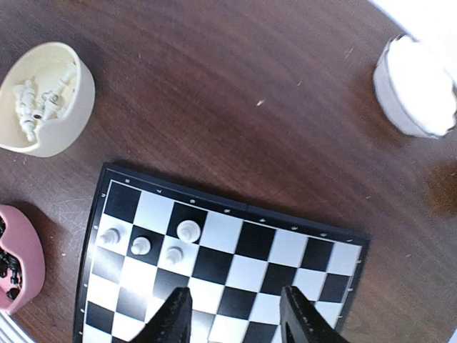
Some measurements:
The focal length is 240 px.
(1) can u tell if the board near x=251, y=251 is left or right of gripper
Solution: right
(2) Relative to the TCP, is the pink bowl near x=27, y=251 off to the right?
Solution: no
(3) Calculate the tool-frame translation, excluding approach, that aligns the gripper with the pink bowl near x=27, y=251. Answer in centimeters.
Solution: left by 21.1 centimeters, down by 6.1 centimeters
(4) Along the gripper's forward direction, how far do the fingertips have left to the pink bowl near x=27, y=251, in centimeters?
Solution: 6.4 centimeters
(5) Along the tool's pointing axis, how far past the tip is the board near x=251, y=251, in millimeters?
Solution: 100 millimeters
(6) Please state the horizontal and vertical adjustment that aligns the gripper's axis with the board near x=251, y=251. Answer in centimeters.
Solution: right by 1.6 centimeters, down by 6.5 centimeters
